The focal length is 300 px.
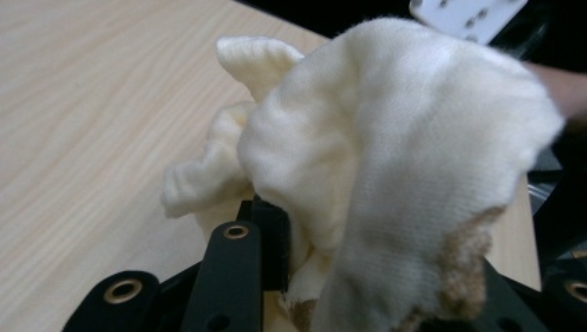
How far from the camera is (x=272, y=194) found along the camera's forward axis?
0.087m

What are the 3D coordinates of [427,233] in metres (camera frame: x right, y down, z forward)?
(0.024, 0.012, 0.054)

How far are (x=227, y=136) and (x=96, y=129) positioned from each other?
0.158 meters

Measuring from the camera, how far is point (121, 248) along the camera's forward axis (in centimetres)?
17.7

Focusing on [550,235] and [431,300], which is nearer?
[431,300]

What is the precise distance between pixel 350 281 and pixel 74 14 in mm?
371

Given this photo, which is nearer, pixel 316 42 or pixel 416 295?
pixel 416 295

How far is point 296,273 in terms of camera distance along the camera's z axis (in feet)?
0.312

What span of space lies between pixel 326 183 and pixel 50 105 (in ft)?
0.814

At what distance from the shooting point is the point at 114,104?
0.240 metres

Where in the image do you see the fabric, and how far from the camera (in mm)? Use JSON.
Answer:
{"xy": [386, 159], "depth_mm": 61}

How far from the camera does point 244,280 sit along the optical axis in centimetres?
6.1

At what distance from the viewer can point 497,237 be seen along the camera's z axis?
232mm

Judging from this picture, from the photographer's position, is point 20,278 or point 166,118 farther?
point 166,118

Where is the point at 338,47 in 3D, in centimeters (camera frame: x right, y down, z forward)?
(1.1, -3.0, 7.7)

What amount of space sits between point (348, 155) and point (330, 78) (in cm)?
2.1

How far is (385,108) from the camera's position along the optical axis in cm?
6.3

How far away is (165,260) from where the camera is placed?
177mm
